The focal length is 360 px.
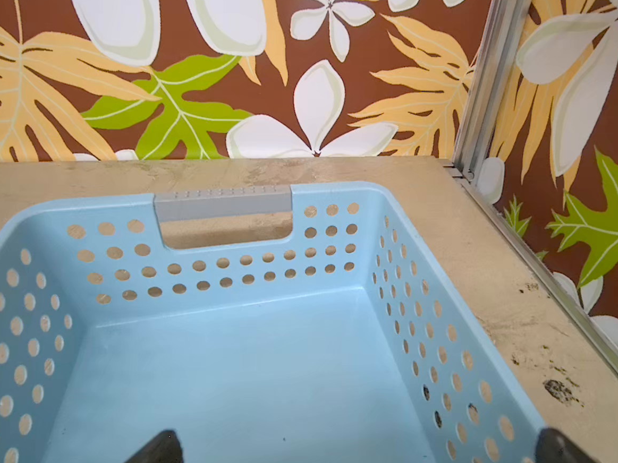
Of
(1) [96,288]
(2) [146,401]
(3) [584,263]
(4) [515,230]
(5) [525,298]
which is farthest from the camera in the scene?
(4) [515,230]

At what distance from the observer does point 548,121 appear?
0.373m

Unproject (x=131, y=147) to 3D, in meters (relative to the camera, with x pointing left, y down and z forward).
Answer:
(0.215, -0.096, 0.483)

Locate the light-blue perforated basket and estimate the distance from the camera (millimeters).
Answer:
[235,270], 263 millimeters

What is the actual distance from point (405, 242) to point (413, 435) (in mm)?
103

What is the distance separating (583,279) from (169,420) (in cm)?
38.0

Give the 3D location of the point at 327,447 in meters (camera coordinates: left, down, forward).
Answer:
(-0.011, 0.110, 0.190)

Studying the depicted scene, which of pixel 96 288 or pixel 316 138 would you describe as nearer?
pixel 96 288

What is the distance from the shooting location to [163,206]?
0.757ft

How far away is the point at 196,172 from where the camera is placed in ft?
1.413

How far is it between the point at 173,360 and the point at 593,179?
1.270ft

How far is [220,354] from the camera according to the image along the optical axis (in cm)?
23.8

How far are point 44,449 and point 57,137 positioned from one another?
378 mm

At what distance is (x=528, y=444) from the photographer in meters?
0.113

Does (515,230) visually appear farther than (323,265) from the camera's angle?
Yes

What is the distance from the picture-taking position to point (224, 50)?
43.1 cm

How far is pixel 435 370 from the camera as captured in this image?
0.178 m

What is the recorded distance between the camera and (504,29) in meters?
0.416
